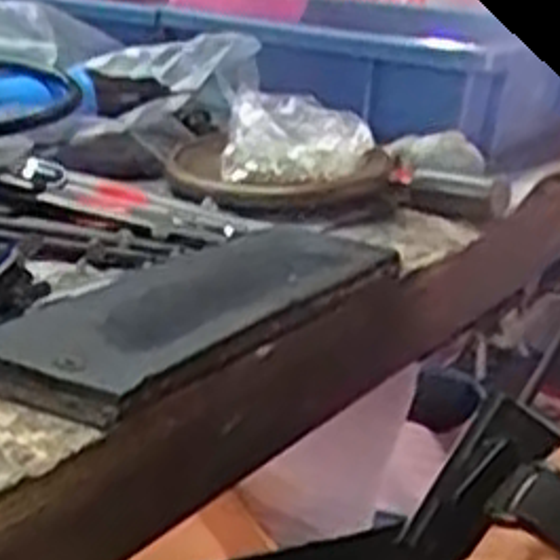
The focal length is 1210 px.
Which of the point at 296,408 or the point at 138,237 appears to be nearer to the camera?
the point at 296,408

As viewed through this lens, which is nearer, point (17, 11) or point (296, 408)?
point (296, 408)

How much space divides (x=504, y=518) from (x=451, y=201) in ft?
0.861

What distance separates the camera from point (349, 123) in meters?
0.647

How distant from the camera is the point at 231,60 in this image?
70.7cm

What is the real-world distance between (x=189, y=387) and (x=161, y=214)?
17.3 cm

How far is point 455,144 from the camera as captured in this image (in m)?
0.659

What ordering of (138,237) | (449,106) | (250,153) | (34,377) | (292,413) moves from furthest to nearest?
(449,106) → (250,153) → (138,237) → (292,413) → (34,377)

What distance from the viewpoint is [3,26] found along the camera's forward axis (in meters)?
0.700

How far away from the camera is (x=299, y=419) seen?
0.456m

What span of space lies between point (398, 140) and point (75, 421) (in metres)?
0.380

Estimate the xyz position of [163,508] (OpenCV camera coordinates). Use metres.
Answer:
(-0.036, 0.072, 0.376)

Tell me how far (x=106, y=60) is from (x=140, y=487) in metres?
0.392

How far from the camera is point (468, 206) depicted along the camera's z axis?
652mm

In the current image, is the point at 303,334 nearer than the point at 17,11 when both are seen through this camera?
Yes

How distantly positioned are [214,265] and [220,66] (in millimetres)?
269

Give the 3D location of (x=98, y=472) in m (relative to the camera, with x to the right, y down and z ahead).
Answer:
(-0.050, 0.053, 0.330)

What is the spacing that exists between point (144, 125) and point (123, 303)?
0.261m

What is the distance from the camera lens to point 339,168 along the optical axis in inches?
24.62

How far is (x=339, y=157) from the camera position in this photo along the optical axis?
62.7 cm

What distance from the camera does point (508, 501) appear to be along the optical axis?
0.422 metres

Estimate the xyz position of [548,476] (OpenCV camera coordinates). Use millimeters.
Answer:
(93, 68, 422)

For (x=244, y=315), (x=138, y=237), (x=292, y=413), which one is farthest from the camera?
(x=138, y=237)
